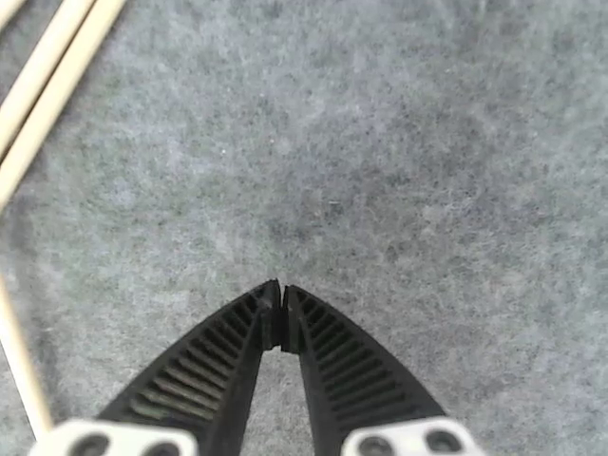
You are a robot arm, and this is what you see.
the surface at column 35, row 38 camera range = 0.123 m
Euclidean distance the surface at column 387, row 296 to the surface at column 124, row 225 = 0.086 m
the surface at column 212, row 346 or the surface at column 150, row 290 farther away = the surface at column 150, row 290
distance the surface at column 377, row 215 to the surface at column 212, row 346 = 0.067 m
camera depth of the surface at column 387, row 296 = 0.142 m
the surface at column 480, row 57 camera range = 0.132 m
the surface at column 377, row 215 depth value = 0.137 m
